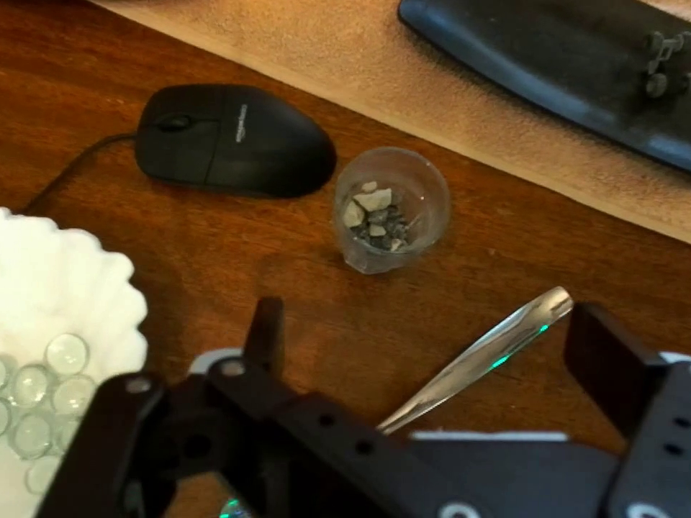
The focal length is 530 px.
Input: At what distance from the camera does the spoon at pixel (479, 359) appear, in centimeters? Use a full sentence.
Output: The spoon at pixel (479, 359) has a depth from the camera of 27.3 centimeters.
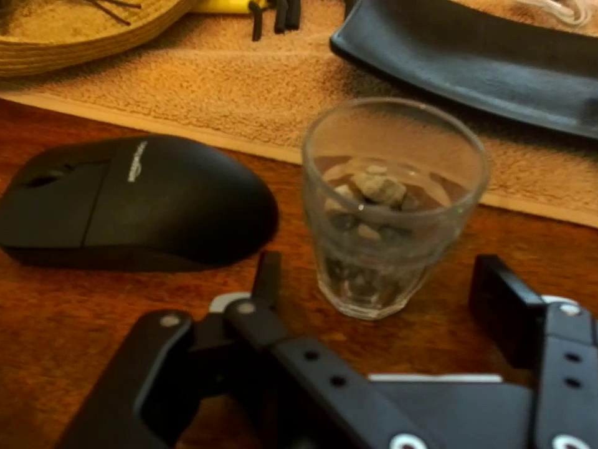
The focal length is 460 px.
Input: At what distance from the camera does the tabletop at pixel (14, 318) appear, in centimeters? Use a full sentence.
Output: The tabletop at pixel (14, 318) has a depth from the camera of 15.8 centimeters.
